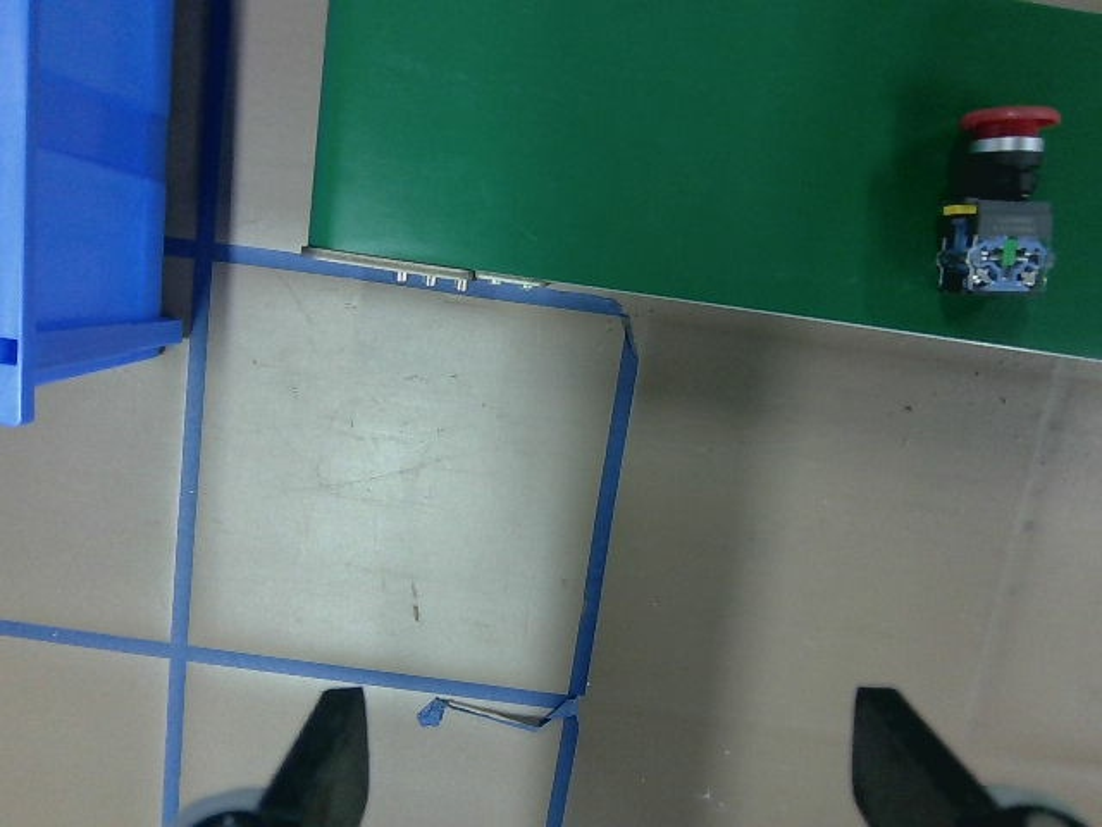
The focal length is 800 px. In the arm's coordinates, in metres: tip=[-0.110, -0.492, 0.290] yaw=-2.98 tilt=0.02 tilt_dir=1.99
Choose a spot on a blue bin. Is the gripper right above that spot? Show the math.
Blue bin: at (86, 64)
Where the gripper would land: (579, 449)
Offset right in the picture ≈ -0.210 m
Offset up in the picture ≈ 0.188 m
Picture right, in the arm's axes = (cos(yaw), sin(yaw)) = (cos(-2.98), sin(-2.98)) = (-0.987, -0.161)
Picture up, in the arm's axes = (-sin(yaw), cos(yaw)) = (0.161, -0.987)
Move = offset right × picture right + offset up × picture up = -0.210 × (-0.987, -0.161) + 0.188 × (0.161, -0.987) = (0.238, -0.152) m
Goal = tip + move = (-0.110, -0.492) + (0.238, -0.152) = (0.128, -0.644) m
Length of the move = √(0.238² + (-0.152)²) = 0.282 m
Lined up (within 0.02 m)? 0.282 ≥ 0.02, so no
